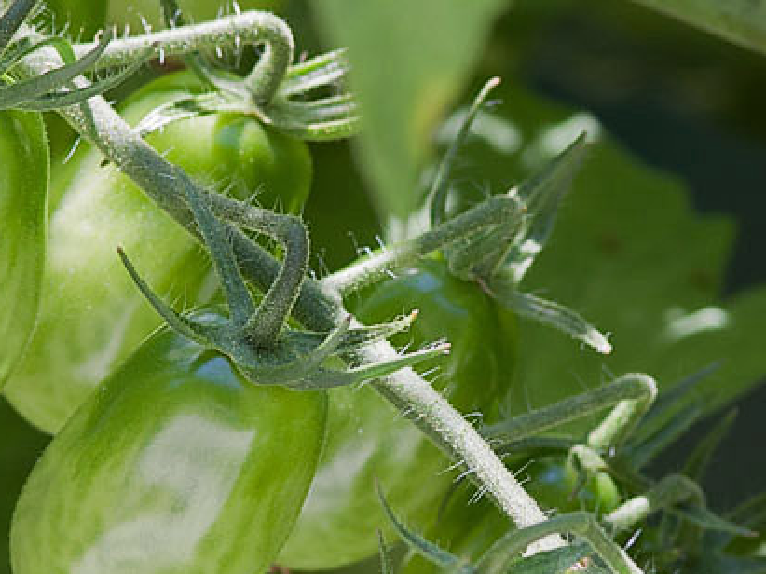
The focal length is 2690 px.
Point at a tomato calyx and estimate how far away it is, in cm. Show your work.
Location: (271, 315)
Edge pixels: (118, 252), (375, 379)
Size in the image = √((375 − 118)² + (379 − 252)²) = 287 px
Actual size ≈ 3.2 cm
Depth = focal length × actual size / size in the image = 2690 × 3.2 / 287 = 30.0 cm
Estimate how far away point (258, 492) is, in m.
0.31
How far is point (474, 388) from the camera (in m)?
0.34
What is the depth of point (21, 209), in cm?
31.1
